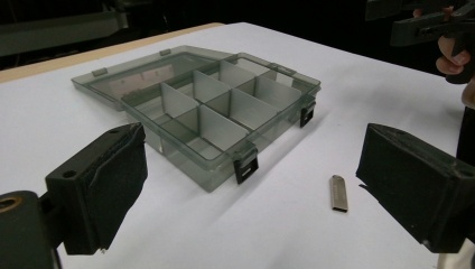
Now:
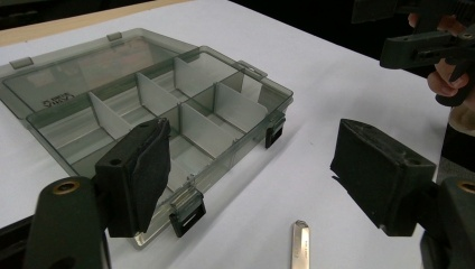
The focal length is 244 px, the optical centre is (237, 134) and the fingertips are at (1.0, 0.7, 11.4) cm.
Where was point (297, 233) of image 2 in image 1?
[335, 183]
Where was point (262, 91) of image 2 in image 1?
[293, 83]
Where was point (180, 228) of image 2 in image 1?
[241, 176]
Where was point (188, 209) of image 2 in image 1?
[247, 158]
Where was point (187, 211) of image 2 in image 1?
[247, 160]
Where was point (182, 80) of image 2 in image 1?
[226, 76]
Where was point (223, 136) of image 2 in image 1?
[269, 108]
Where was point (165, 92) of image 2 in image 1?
[218, 82]
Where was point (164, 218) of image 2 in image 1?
[228, 166]
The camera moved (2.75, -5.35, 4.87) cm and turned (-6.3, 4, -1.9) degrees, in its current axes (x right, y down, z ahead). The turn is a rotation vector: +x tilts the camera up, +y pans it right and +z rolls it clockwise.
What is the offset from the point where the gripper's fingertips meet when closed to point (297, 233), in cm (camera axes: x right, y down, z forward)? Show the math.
Same point in image 1: (335, 183)
Lens distortion: small
Without the rotation = (335, 183) rotated by (6.3, -4, 1.9) degrees = (313, 158)
Disparity in y = 158 - 233 = -75 px
Pixels from centre = 158 - 134 = 24 px
Depth = (focal length * move down - pixels from centre * move ahead) / disparity = (244 * (-5.35) - 24 * 4.87) / (-75) = (-1305.4 - 116.88) / (-75) = -1422.28 / (-75) = 19.0 cm
Right of the camera = (x - centre x) * depth / focal length = (297 - 237) * 19.0 / 244 = 4.7 cm
Down from the camera = (y - centre y) * depth / focal length = (233 - 134) * 19.0 / 244 = 7.7 cm
From the fingertips = (right, down, depth) - fingertips = (4.7, 7.7, 19.0) - (1.0, 0.7, 11.4) = (3.7, 7.0, 7.6) cm
Is that point where the fingertips would close? no
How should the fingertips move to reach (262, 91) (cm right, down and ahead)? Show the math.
Same point in image 1: (293, 83)
Lens distortion: small
Without the rotation = (293, 83) rotated by (6.3, -4, 1.9) degrees = (279, 57)
Disparity in y = 57 - 91 = -34 px
Pixels from centre = 57 - 134 = -77 px
Depth = (focal length * move down - pixels from centre * move ahead) / disparity = (244 * (-5.35) - (-77) * 4.87) / (-34) = (-1305.4 - (-374.99)) / (-34) = -930.41 / (-34) = 27.4 cm
Right of the camera = (x - centre x) * depth / focal length = (262 - 237) * 27.4 / 244 = 2.8 cm
Down from the camera = (y - centre y) * depth / focal length = (91 - 134) * 27.4 / 244 = -4.8 cm
From the fingertips = (right, down, depth) - fingertips = (2.8, -4.8, 27.4) - (1.0, 0.7, 11.4) = (1.8, -5.5, 16.0) cm
Is that point where the fingertips would close? no
